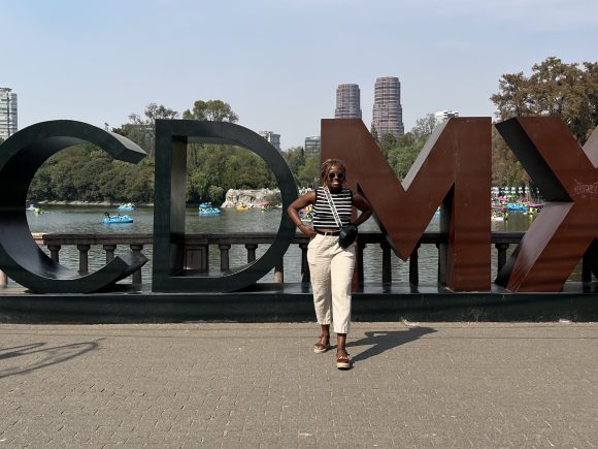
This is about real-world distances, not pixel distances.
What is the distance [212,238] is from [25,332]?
9.48 ft

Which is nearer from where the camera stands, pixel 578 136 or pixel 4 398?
pixel 4 398

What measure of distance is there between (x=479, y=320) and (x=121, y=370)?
4176 mm

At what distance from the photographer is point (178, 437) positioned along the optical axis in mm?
4407

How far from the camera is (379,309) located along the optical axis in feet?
26.5

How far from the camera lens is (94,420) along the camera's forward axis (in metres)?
4.72

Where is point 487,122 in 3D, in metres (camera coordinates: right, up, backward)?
(2.20, 1.19, -8.19)

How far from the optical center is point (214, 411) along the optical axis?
16.1ft

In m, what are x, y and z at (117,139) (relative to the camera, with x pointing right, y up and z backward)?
(-2.06, 0.96, -7.94)

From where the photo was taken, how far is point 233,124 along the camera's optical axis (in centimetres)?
808

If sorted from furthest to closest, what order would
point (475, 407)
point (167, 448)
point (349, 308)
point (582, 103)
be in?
point (582, 103) > point (349, 308) > point (475, 407) > point (167, 448)

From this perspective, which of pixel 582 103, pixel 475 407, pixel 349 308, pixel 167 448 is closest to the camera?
pixel 167 448

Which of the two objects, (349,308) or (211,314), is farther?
(211,314)

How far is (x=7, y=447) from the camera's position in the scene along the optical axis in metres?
4.26

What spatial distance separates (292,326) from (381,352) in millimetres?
1499

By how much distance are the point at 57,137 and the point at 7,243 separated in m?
1.41

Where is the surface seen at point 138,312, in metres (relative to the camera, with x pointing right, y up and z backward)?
(-1.84, -1.01, -8.06)

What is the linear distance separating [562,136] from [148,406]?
573 centimetres

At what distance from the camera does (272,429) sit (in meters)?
4.53

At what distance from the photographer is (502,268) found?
9.23 m

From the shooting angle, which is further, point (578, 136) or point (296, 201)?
point (578, 136)

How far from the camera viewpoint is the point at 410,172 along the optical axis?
8.72 meters

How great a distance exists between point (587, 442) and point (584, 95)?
4747 centimetres
